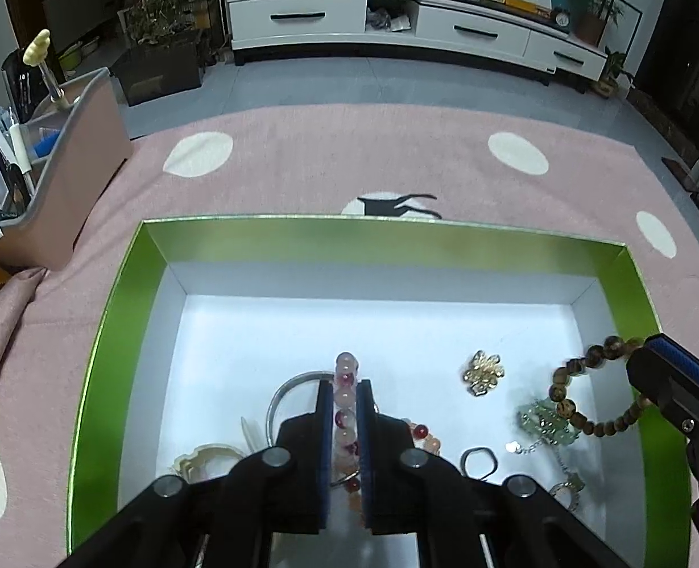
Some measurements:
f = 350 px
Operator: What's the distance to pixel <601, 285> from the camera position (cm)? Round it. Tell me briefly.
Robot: From the lens, pixel <601, 285> is about 18 cm away.
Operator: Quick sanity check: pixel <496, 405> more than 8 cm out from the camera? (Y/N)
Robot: Y
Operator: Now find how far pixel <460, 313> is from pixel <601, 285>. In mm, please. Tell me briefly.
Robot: Going straight from pixel <601, 285> to pixel <460, 313> covers 100 mm.
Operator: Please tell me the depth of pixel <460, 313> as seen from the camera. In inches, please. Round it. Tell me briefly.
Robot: The depth of pixel <460, 313> is 8 in.
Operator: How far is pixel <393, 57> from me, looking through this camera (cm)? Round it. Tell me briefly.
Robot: Relative to the camera, pixel <393, 57> sits at a depth of 144 cm.
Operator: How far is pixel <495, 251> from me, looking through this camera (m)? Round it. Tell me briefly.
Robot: Pixel <495, 251> sits 0.17 m from the camera.
